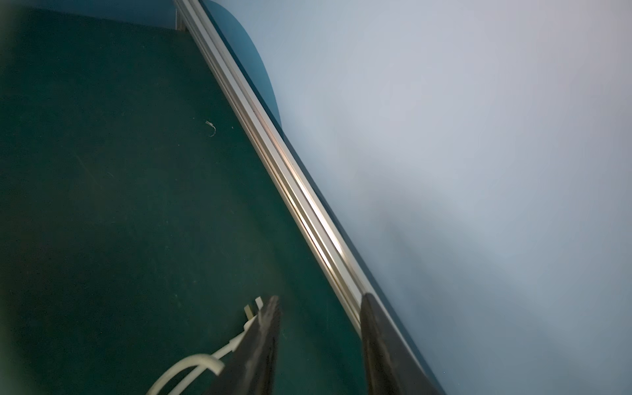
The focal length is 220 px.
Of point (553, 359) and point (245, 185), which is a longer way from the camera?
Of point (553, 359) and point (245, 185), the one with the larger depth is point (245, 185).
Range to point (196, 111), in inches? A rough figure will do.
Point (196, 111) is at a depth of 16 inches.
Determine whether point (357, 150) or point (339, 223) is closer to the camera.
Comparing how far point (357, 150) and point (339, 223) are from the camera, the nearer is point (357, 150).
closest to cam between point (146, 320) and point (566, 59)?
Comparing point (146, 320) and point (566, 59), the smaller distance from the camera belongs to point (566, 59).
Point (196, 111) is how far from point (245, 185), in inches? A rough figure will do.
Point (245, 185) and point (196, 111) are 6 inches apart.
